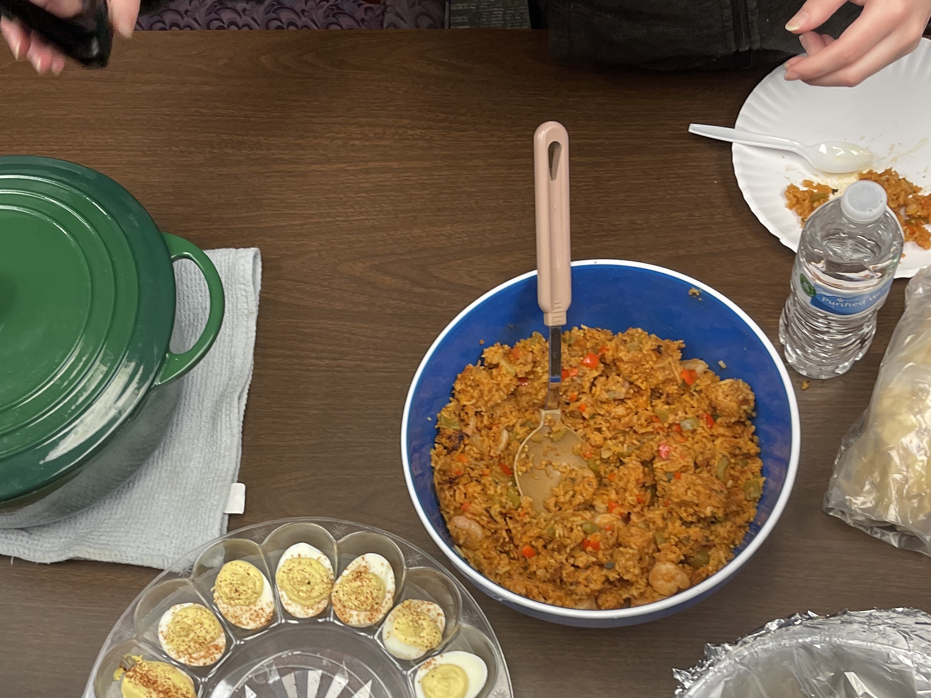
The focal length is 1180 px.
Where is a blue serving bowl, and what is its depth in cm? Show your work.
Position in the image: (617, 314)
Edges: (404, 412), (789, 384)
Apparent span = √((789 - 404)² + (412 - 384)²) = 386 px
True span ≈ 26.6 cm
Distance from the camera = focal length × true span / apparent span = 1180 × 26.6 / 386 = 81.3 cm
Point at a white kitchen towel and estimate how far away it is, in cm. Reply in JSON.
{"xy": [136, 503], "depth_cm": 87.4}
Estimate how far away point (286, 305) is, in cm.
93.7
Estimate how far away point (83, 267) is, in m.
0.791
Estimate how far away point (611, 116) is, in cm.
94.7
